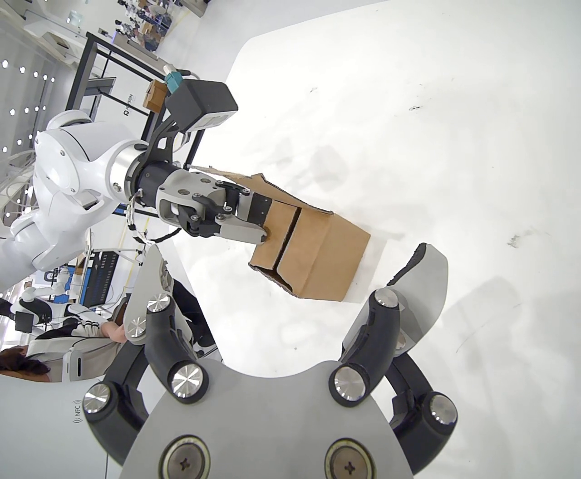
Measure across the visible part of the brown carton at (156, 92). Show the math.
True size ≈ 15.6 cm
Opposite edges: (150, 110), (160, 82)
Size in the image = sqrt((160 - 150)^2 + (110 - 82)^2) = 30 px
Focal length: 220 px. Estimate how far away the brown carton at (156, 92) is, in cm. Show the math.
Distance from the camera = focal length * true size / size in the image = 220 * 15.6 / 30 = 114.4 cm
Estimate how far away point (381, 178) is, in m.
0.24
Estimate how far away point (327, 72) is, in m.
0.33
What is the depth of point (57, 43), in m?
3.55
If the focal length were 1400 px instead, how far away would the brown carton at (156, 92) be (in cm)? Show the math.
Distance from the camera = focal length * true size / size in the image = 1400 * 15.6 / 30 = 728.0 cm
